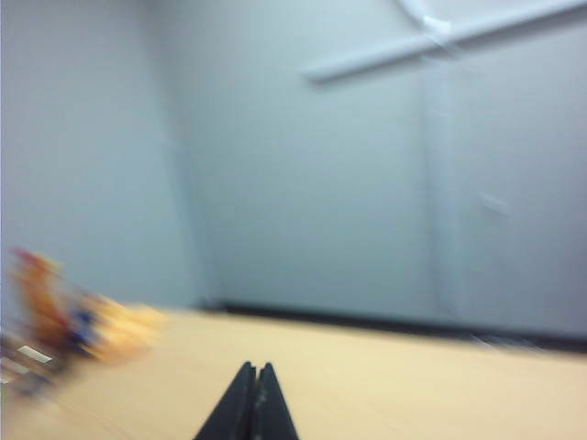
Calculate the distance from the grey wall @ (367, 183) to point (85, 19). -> 3.7 feet
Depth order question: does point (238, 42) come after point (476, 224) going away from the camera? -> Yes
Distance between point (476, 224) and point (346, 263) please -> 1.7 feet
